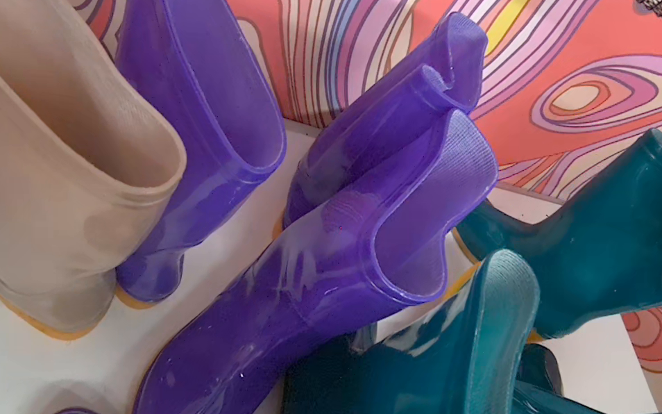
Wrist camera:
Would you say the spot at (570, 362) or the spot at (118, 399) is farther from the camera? spot at (570, 362)
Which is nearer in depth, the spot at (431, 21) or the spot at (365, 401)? spot at (365, 401)
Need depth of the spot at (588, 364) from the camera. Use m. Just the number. 0.711
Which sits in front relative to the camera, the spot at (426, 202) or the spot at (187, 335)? spot at (426, 202)
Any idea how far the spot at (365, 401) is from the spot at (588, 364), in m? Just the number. 0.550
